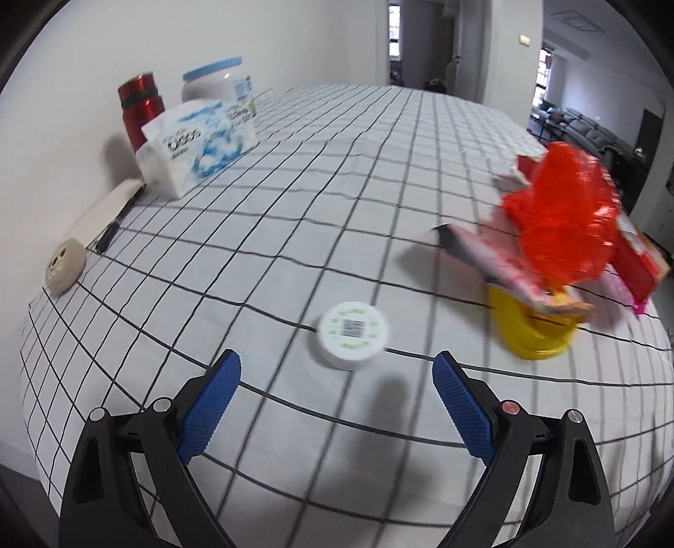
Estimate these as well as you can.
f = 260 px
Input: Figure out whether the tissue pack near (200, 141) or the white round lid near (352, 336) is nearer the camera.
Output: Pretty sure it's the white round lid.
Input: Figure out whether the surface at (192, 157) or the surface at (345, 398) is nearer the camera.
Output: Pretty sure it's the surface at (345, 398).
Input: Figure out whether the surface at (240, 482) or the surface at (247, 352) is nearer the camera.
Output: Pretty sure it's the surface at (240, 482).
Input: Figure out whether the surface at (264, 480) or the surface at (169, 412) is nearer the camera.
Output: Pretty sure it's the surface at (169, 412).
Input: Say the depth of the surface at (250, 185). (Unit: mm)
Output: About 267 millimetres from the camera.
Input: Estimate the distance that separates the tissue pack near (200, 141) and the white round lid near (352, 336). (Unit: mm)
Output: Around 291 millimetres.
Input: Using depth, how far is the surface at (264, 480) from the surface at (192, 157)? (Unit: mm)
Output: Approximately 326 millimetres.
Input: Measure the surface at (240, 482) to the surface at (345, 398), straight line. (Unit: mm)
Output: Looks like 73 millimetres.
